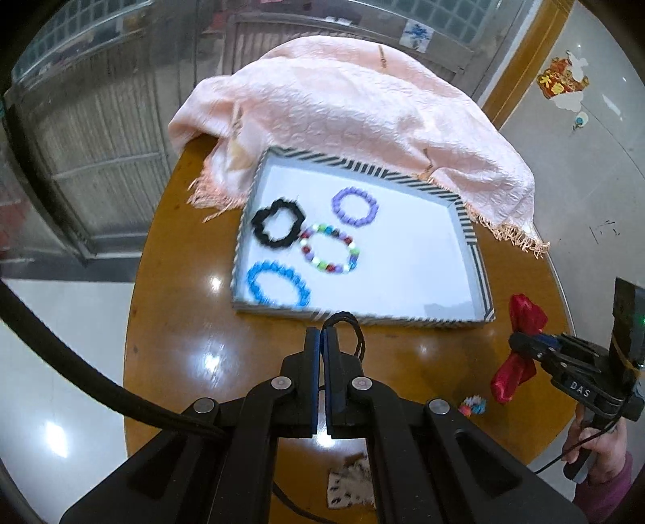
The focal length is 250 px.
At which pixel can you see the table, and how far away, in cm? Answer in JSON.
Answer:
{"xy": [182, 343], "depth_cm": 21.3}

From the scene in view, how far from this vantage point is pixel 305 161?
1.094ft

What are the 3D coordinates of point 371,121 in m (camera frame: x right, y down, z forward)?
(0.071, -0.220, 0.314)

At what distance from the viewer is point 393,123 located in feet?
1.069

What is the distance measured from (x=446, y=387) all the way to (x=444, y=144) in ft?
1.287

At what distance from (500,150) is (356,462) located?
564 millimetres

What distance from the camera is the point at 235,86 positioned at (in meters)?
0.260

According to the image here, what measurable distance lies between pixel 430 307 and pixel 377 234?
0.121m

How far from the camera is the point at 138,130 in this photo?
19.80 inches

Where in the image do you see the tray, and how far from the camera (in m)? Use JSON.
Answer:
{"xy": [470, 242], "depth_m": 0.341}

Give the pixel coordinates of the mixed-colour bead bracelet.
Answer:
[331, 250]

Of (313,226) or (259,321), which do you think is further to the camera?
(313,226)

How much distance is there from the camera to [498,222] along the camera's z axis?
42.2cm

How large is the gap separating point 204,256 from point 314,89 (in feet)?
0.884

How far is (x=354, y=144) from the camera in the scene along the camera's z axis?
1.179ft

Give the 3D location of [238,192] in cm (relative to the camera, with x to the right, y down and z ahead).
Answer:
(-11.0, -10.1, 29.6)

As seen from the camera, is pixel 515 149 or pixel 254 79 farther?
pixel 515 149

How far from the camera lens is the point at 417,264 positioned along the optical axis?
32.3cm

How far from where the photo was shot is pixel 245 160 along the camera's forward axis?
0.285 metres

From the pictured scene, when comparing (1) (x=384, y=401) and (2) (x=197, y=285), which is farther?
(2) (x=197, y=285)
